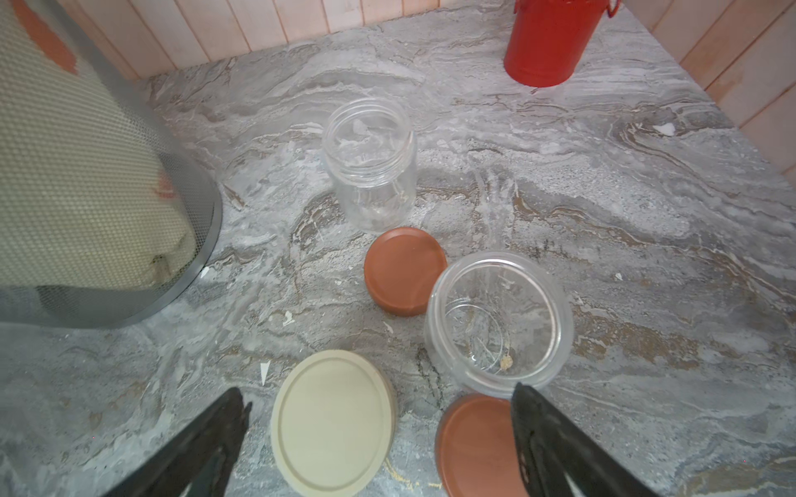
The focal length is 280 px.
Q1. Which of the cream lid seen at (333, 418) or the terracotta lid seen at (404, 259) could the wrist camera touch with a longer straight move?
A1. The terracotta lid

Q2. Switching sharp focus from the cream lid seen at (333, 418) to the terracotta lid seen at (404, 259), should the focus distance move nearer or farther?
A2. Farther

